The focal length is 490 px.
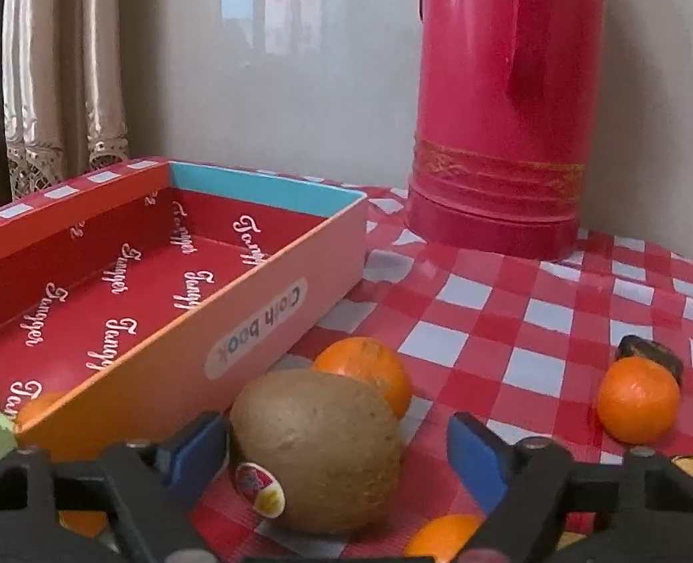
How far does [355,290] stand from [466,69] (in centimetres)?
17.3

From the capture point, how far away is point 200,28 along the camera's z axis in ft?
1.897

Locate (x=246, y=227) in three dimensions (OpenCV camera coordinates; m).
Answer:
(-0.070, -0.038, 0.346)

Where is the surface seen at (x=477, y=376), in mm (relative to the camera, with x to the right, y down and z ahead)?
(65, 47, 237)

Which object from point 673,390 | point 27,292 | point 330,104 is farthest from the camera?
point 330,104

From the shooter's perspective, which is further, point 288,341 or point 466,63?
point 466,63

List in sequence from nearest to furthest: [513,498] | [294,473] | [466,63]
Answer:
1. [513,498]
2. [294,473]
3. [466,63]

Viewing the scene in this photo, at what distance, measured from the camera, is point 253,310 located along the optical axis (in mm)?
207

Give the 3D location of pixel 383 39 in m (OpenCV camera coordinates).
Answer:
(0.040, -0.258, 0.485)

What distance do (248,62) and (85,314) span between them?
0.421m

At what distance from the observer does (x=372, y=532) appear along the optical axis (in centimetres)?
15.5

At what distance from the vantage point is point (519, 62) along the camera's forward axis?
0.915ft

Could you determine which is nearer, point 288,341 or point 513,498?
point 513,498

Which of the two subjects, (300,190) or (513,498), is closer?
(513,498)

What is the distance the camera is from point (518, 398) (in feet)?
0.728

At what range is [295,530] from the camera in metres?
0.154

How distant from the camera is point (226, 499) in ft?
0.540

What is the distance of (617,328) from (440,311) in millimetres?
115

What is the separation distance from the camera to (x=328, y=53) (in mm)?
518

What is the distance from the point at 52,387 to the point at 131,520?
18.0 cm

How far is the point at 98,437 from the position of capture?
0.448 feet

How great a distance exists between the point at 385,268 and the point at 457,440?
8.64 inches

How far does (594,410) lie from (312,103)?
1.509ft
